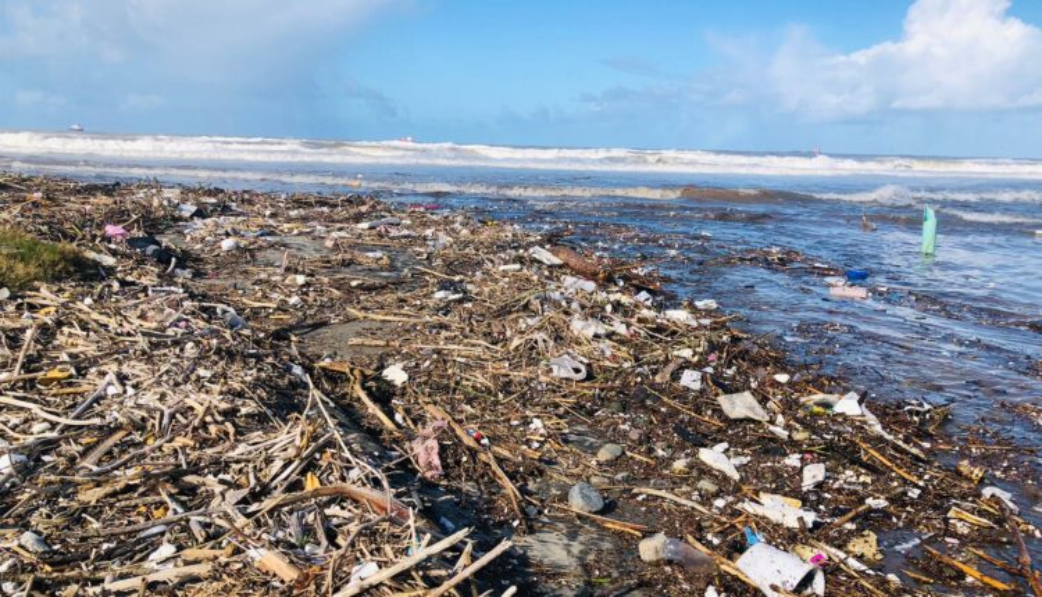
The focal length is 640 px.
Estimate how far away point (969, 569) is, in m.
2.71
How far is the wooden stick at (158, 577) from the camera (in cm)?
205.9
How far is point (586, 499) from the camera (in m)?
3.04
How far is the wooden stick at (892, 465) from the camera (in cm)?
351.5
